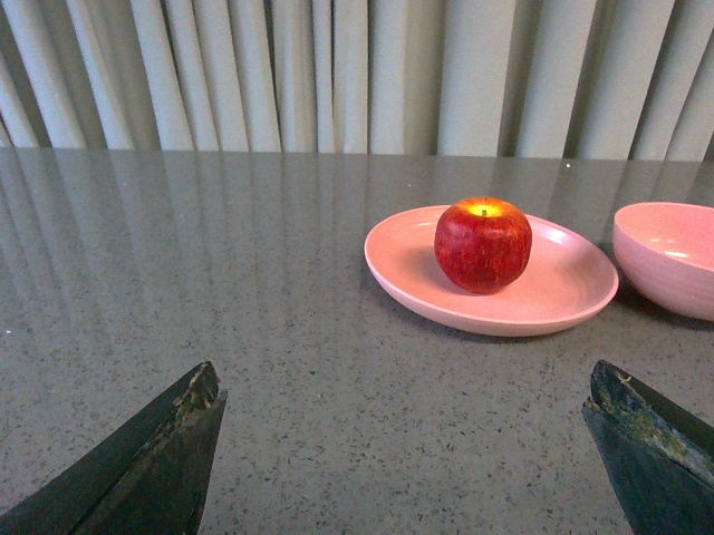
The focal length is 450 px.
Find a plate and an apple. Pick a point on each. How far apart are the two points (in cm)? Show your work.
Plate: pixel (566, 284), depth ≈ 35.6 cm
Apple: pixel (484, 234), depth ≈ 30.8 cm
Difference in the image plane ≈ 8.7 cm
Depth difference = 35.6 − 30.8 = 4.8 cm
Total distance = √(difference in the image plane² + depth difference²) = √(8.7² + 4.8²) = 9.9 cm
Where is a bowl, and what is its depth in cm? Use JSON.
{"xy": [663, 240], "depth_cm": 38.3}
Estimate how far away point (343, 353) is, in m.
0.288
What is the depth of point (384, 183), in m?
0.604
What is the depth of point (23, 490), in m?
0.202
